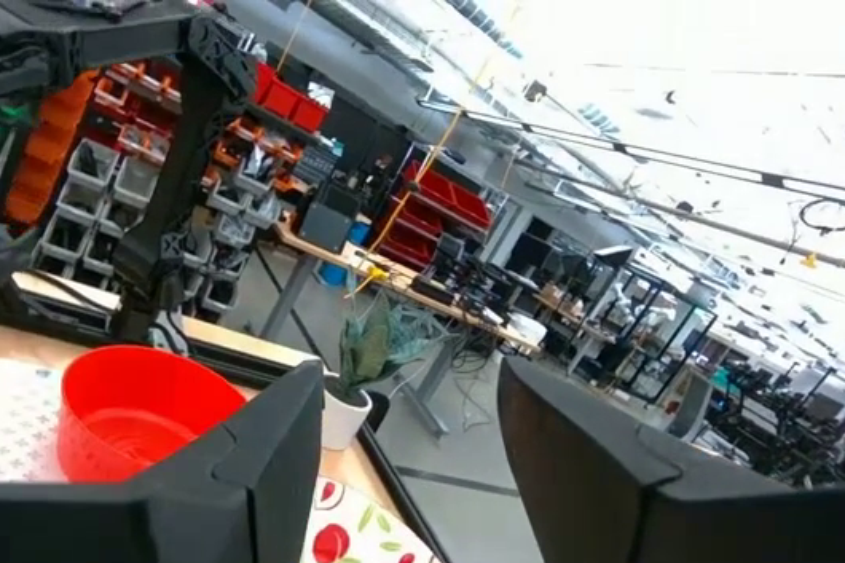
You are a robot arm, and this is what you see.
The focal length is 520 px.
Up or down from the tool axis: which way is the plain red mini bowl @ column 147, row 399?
Down

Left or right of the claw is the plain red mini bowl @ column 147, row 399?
Left

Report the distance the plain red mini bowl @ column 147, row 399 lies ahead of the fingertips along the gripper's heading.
About 0.210 meters

